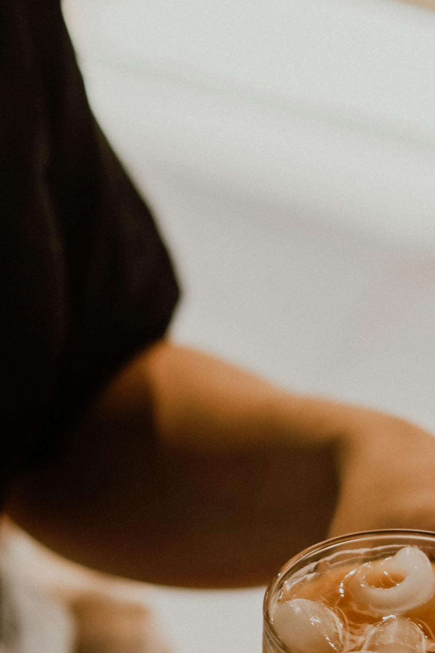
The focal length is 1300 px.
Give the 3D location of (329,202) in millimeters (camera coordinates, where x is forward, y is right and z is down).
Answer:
(2836, 242, -264)

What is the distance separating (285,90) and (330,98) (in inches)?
4.8

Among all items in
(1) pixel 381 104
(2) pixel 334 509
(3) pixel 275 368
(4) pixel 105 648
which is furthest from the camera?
(1) pixel 381 104

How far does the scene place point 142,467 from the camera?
985 millimetres

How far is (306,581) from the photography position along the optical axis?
1.84 ft

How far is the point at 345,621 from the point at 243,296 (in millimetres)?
2107

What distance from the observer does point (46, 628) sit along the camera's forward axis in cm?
101

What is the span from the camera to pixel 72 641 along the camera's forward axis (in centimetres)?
106

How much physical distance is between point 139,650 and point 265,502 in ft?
0.75

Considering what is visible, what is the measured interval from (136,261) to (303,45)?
227 centimetres

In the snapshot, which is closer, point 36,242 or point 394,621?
point 394,621

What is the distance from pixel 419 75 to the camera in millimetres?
3105

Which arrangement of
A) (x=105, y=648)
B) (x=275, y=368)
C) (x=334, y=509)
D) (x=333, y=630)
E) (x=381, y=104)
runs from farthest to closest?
1. (x=381, y=104)
2. (x=275, y=368)
3. (x=105, y=648)
4. (x=334, y=509)
5. (x=333, y=630)

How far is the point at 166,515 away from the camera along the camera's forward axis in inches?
38.4

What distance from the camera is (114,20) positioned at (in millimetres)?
3316

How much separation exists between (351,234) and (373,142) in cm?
30

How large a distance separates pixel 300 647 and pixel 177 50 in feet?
9.18

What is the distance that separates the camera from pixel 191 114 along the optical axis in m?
3.10

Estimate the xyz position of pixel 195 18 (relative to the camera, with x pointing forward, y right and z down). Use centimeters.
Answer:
(330, -5, -75)

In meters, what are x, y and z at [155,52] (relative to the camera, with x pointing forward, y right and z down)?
(3.20, -0.15, -0.65)

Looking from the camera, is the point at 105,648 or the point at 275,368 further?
the point at 275,368

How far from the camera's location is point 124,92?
315 cm

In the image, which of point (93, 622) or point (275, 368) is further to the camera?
point (275, 368)
